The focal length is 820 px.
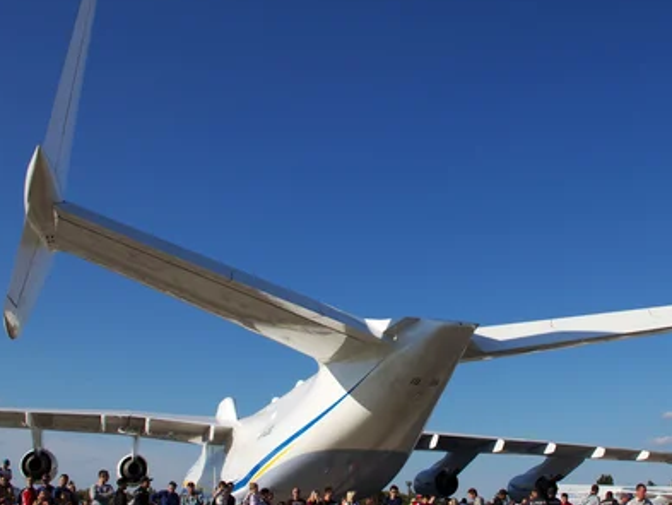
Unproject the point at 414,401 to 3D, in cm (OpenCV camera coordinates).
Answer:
(112, 212, 1157)

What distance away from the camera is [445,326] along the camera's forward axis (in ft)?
35.4

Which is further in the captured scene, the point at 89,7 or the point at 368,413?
the point at 368,413

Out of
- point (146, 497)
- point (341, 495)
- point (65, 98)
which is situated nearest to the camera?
point (65, 98)

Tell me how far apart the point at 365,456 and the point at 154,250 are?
18.4 feet

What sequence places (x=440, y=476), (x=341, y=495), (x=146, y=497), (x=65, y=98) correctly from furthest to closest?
(x=440, y=476)
(x=341, y=495)
(x=146, y=497)
(x=65, y=98)

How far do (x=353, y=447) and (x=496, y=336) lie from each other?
2769mm

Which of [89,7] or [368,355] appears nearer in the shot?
[89,7]

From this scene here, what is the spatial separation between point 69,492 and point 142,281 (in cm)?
449

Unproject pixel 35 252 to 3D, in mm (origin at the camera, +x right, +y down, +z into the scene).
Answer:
(-2939, 4, 8259)

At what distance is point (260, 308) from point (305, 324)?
828 mm

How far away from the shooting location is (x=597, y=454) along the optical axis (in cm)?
1989

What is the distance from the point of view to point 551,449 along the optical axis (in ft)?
63.9

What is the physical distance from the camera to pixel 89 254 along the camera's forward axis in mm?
8293

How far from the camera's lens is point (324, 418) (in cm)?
1233

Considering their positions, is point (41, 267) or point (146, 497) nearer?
point (41, 267)

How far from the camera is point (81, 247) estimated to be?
26.8 ft

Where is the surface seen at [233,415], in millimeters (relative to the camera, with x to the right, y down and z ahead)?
(-2515, 4014, 20384)

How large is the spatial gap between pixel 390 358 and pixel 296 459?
9.33ft

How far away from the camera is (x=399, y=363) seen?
439 inches

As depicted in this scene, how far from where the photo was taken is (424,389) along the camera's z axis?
1143cm

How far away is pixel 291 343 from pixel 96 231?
3.76 metres

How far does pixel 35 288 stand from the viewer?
28.4ft
